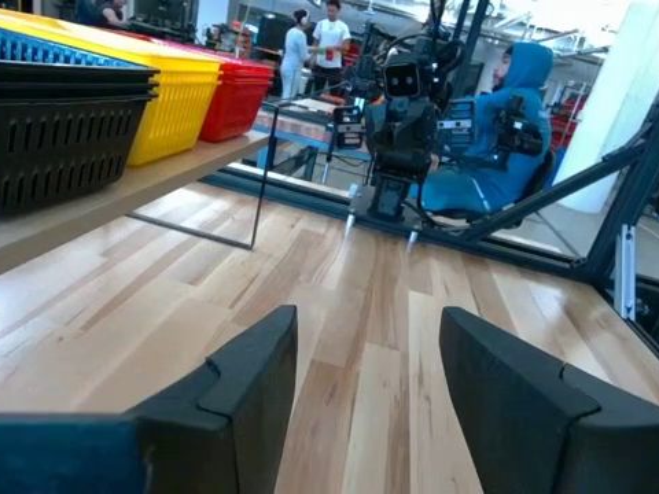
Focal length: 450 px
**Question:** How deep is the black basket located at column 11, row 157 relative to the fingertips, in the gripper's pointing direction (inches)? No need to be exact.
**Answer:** 3 inches in the pointing direction.

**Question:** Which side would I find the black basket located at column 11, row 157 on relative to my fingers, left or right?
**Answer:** My answer: left.

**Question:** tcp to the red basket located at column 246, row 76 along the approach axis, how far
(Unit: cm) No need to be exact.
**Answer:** 34 centimeters more.

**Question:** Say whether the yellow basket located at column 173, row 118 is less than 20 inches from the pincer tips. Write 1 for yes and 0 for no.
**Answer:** 1

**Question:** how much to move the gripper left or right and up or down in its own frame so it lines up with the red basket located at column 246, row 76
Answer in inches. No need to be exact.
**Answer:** The sideways and vertical offset from the gripper's axis to the red basket located at column 246, row 76 is 4 inches left and 3 inches up.

